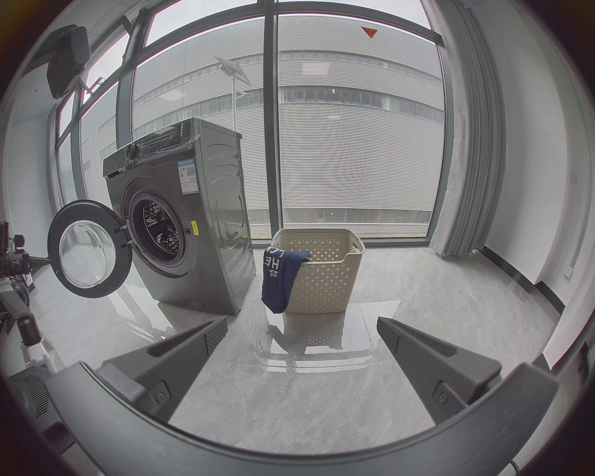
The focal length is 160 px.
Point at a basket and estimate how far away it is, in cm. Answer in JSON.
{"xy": [325, 280], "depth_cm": 63.8}
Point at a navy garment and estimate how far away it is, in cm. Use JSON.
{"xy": [282, 265], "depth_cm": 56.4}
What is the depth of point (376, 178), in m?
1.149
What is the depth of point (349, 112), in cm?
94.4
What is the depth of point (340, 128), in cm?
100.2
